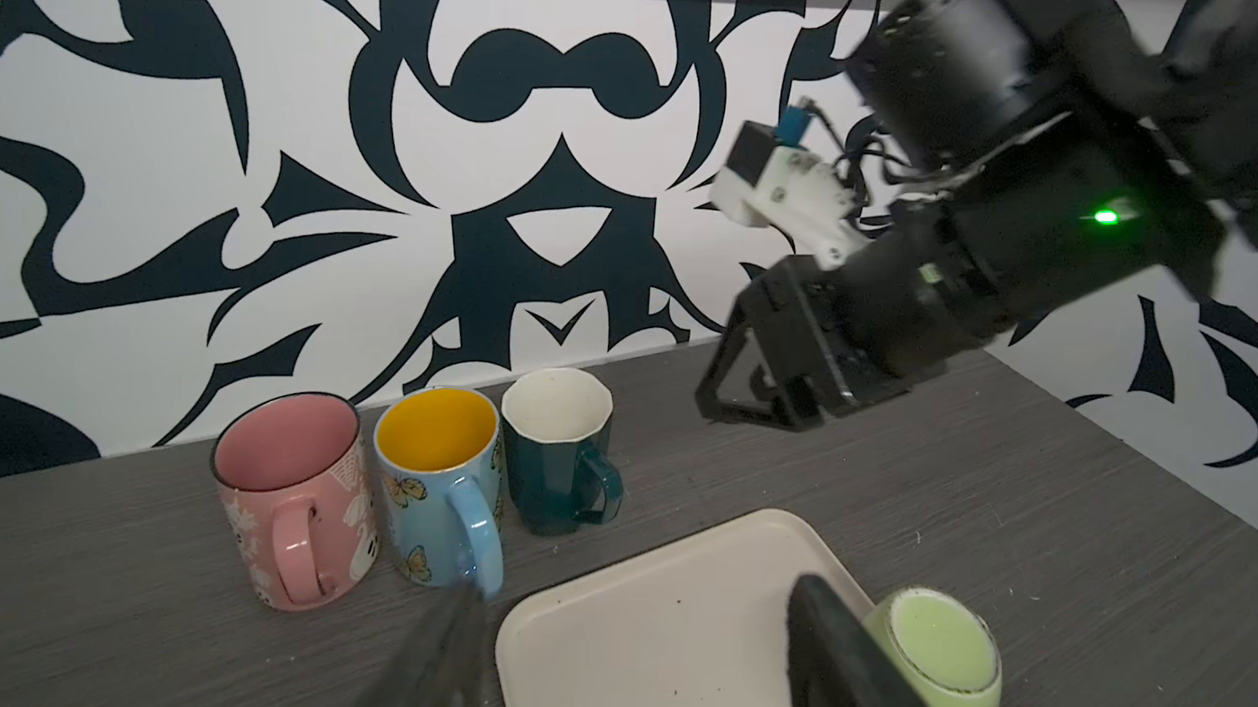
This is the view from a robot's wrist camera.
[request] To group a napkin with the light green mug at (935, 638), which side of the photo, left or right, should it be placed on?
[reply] right
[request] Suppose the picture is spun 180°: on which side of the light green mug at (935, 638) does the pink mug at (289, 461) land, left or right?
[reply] right
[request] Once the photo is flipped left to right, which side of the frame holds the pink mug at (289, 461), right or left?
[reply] right
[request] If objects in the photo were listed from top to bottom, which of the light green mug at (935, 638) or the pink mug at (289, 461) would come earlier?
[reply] the pink mug
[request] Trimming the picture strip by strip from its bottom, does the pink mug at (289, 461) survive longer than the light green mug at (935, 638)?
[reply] yes
